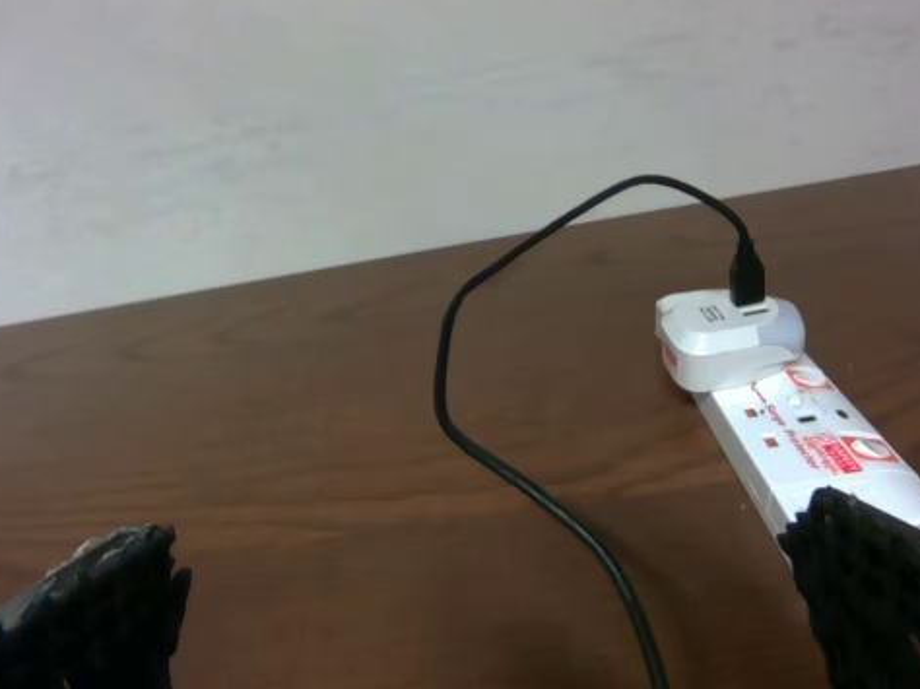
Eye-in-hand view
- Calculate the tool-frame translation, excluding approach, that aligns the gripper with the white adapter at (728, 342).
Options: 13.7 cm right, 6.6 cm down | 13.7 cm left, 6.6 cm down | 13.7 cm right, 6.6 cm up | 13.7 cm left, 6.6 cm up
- 13.7 cm right, 6.6 cm down
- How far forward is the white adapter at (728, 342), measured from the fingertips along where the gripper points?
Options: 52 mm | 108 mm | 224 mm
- 224 mm
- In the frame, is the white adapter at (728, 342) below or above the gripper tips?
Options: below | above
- above
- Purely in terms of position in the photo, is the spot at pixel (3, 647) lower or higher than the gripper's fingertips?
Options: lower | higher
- lower
